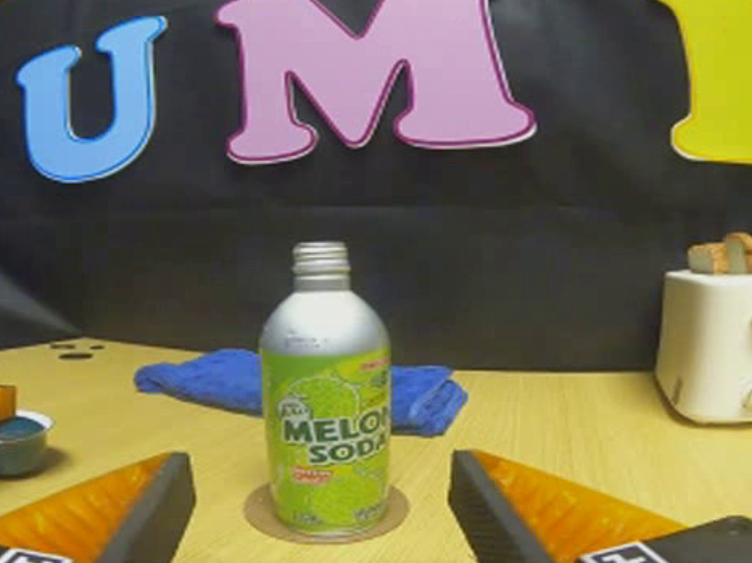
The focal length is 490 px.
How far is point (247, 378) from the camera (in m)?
0.493
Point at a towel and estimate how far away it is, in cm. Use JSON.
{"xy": [218, 378], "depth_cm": 49.6}
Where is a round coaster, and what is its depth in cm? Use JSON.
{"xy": [260, 512], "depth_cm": 28.0}
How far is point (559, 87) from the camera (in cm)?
43.3
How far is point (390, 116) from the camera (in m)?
0.510
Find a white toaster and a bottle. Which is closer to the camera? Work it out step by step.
White toaster: at (718, 335), depth ≈ 28.6 cm
Bottle: at (324, 351), depth ≈ 23.8 cm
Comparison: 23.8 < 28.6
Closer to the camera: bottle
